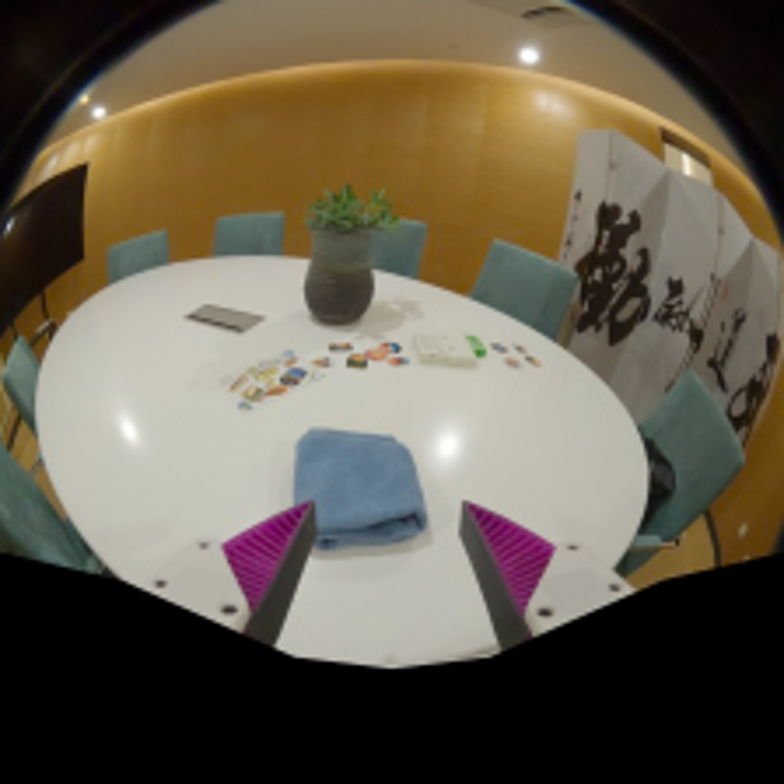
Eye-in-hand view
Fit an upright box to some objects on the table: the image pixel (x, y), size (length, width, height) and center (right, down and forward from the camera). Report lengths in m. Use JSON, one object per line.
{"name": "folded blue cloth", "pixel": [362, 488], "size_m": [0.173, 0.169, 0.063], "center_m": [-0.051, 0.135, 0.418]}

